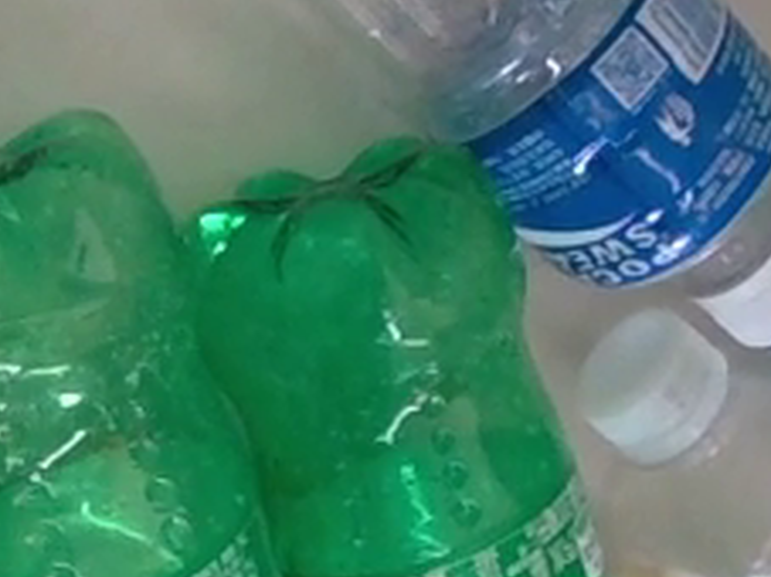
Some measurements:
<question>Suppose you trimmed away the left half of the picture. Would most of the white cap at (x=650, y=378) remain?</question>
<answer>Yes</answer>
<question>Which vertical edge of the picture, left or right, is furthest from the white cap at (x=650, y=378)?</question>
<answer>Left</answer>
